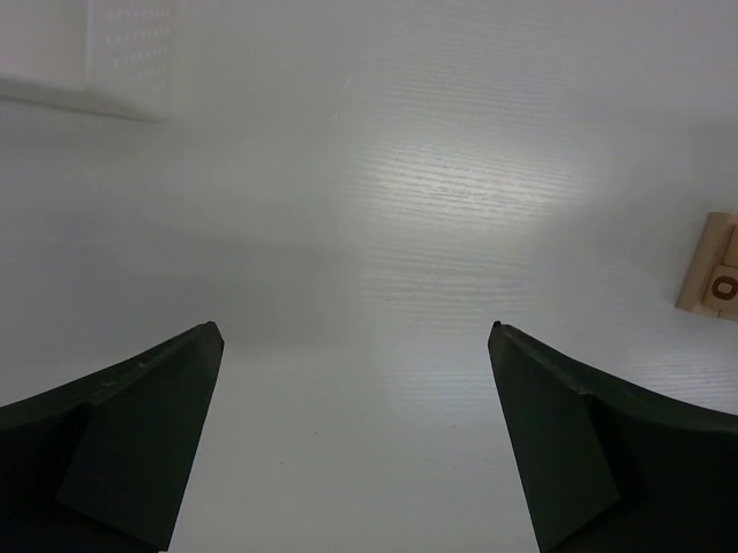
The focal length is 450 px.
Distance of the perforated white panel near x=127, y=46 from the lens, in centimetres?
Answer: 19.9cm.
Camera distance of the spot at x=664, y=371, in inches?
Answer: 13.8in.
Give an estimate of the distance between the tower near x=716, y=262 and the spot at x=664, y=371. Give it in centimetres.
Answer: 9.1cm.
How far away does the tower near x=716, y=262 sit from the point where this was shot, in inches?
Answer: 12.6in.
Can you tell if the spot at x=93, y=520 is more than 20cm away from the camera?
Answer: No.
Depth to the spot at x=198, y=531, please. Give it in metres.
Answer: 0.316m.
